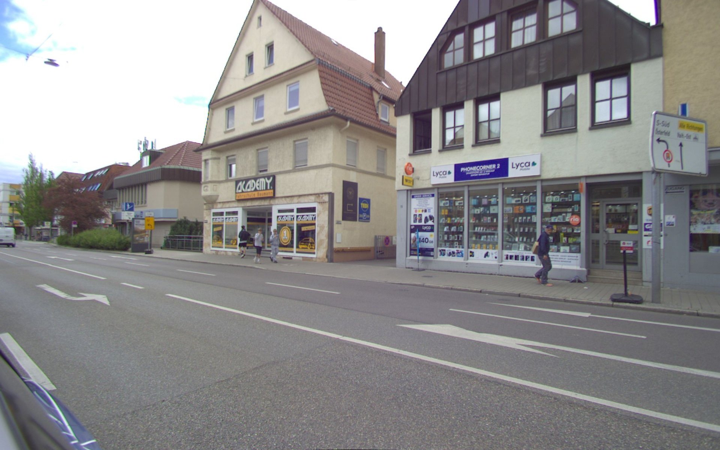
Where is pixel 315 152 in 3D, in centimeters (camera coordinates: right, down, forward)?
(-201, -353, 1913)

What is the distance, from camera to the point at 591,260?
38.9ft

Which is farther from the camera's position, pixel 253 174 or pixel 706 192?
pixel 253 174

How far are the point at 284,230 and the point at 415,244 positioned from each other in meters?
8.29

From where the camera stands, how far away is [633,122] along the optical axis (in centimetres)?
1060

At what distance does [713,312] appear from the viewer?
23.5 ft

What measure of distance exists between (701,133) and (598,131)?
300 cm

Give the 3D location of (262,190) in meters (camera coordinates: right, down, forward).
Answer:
(-5.34, -1.87, 21.73)

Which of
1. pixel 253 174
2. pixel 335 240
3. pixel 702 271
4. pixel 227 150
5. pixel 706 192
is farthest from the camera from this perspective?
pixel 227 150

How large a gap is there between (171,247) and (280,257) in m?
20.1

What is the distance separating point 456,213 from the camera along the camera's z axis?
18621 mm

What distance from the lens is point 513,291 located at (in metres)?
9.78

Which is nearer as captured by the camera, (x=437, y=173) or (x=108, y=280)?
(x=108, y=280)

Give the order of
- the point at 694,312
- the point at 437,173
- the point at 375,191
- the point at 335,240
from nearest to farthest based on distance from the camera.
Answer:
the point at 694,312, the point at 437,173, the point at 335,240, the point at 375,191

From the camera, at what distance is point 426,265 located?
1480 cm

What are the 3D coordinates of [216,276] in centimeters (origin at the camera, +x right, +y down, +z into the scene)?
(-493, 183, 1335)

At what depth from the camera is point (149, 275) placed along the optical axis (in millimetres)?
13340

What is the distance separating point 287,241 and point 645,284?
50.8 ft

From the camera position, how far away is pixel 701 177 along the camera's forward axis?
9599mm

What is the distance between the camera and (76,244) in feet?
121

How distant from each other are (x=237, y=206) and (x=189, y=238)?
1396 centimetres

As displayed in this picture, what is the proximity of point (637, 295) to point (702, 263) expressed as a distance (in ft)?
10.2

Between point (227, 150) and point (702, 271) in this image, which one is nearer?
point (702, 271)
